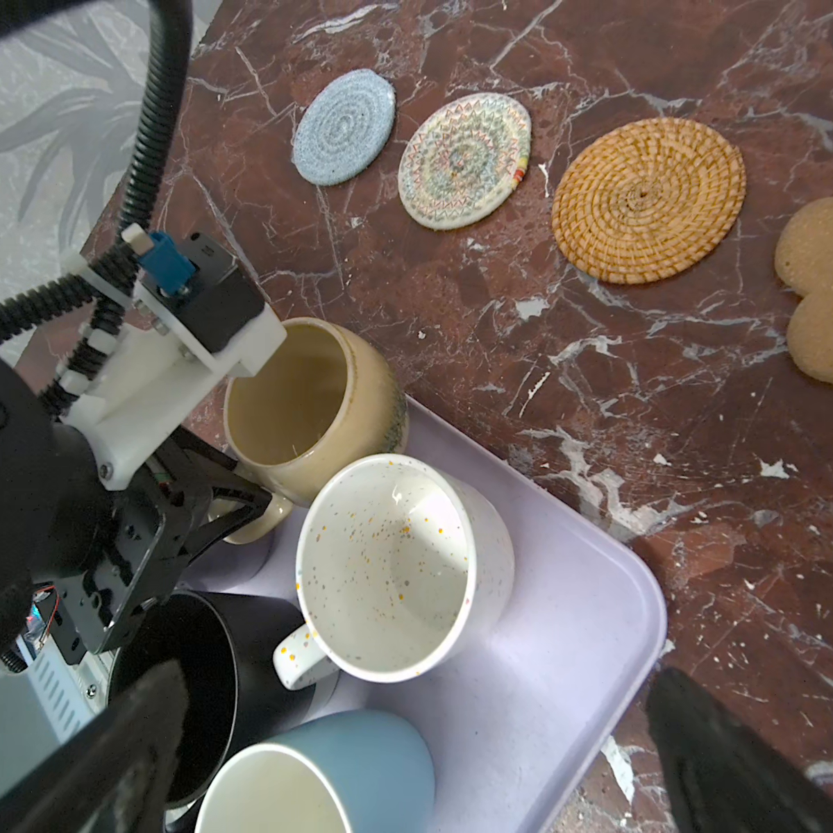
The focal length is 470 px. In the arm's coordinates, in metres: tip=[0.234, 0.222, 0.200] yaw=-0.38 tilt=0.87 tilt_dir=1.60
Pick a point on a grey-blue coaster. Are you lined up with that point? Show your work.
Grey-blue coaster: at (344, 128)
Going straight down, the gripper lands at: (550, 618)
Error right in the picture: about -0.139 m
Error up in the picture: about 0.378 m
Picture right, in the arm's axes = (cos(yaw), sin(yaw)) = (cos(-0.38), sin(-0.38)) = (0.929, -0.371)
Picture up, in the arm's axes = (-sin(yaw), cos(yaw)) = (0.371, 0.929)
Move = error right * picture right + error up * picture up = -0.139 * (0.929, -0.371) + 0.378 * (0.371, 0.929) = (0.011, 0.403) m
Target = tip + move = (0.234, 0.222) + (0.011, 0.403) = (0.245, 0.625) m
Distance to move = sqrt(0.011^2 + 0.403^2) = 0.403 m
Lined up (within 0.02 m)? 0.403 >= 0.02, so no
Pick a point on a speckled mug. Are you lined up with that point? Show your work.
Speckled mug: at (405, 548)
Going straight down, the gripper lands at: (550, 618)
Error right in the picture: about -0.084 m
Error up in the picture: about 0.038 m
Picture right, in the arm's axes = (cos(yaw), sin(yaw)) = (cos(-0.38), sin(-0.38)) = (0.929, -0.371)
Picture up, in the arm's axes = (-sin(yaw), cos(yaw)) = (0.371, 0.929)
Move = error right * picture right + error up * picture up = -0.084 * (0.929, -0.371) + 0.038 * (0.371, 0.929) = (-0.064, 0.066) m
Target = tip + move = (0.234, 0.222) + (-0.064, 0.066) = (0.170, 0.288) m
Distance to move = sqrt((-0.064)^2 + 0.066^2) = 0.092 m
Lined up (within 0.02 m)? 0.092 >= 0.02, so no
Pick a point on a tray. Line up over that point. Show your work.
Tray: at (516, 713)
Going straight down, the gripper lands at: (550, 618)
Error right in the picture: about -0.022 m
Error up in the picture: about -0.044 m
Picture right, in the arm's axes = (cos(yaw), sin(yaw)) = (cos(-0.38), sin(-0.38)) = (0.929, -0.371)
Picture up, in the arm's axes = (-sin(yaw), cos(yaw)) = (0.371, 0.929)
Move = error right * picture right + error up * picture up = -0.022 * (0.929, -0.371) + (-0.044) * (0.371, 0.929) = (-0.037, -0.033) m
Target = tip + move = (0.234, 0.222) + (-0.037, -0.033) = (0.197, 0.189) m
Distance to move = sqrt((-0.037)^2 + (-0.033)^2) = 0.050 m
Already lined up (within 0.02 m)? 0.050 >= 0.02, so no
